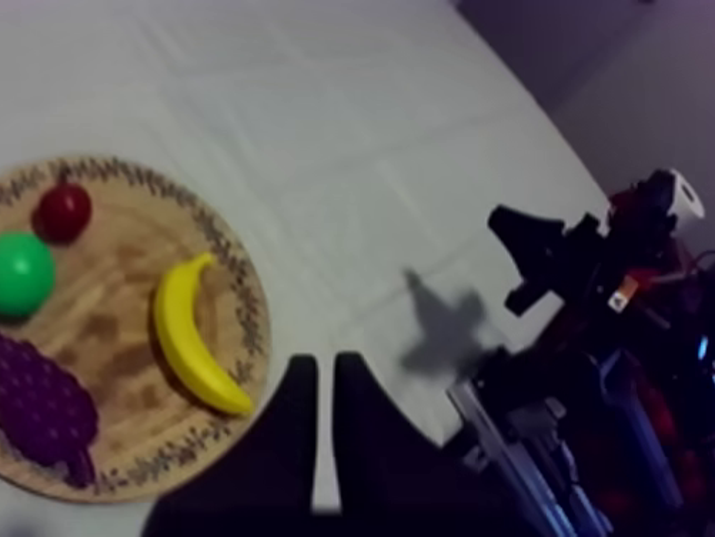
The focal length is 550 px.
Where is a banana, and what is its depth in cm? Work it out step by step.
Pixel: (191, 336)
Endpoints: (175, 264), (216, 409)
Size in pixels = √((216 − 175)² + (409 − 264)²) = 151 px
True size ≈ 13.4 cm
Distance from the camera = focal length × true size ÷ size in pixels = 550 × 13.4 ÷ 151 = 48.8 cm
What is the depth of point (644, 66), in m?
1.353
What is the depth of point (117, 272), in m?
0.491
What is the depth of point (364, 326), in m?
0.602
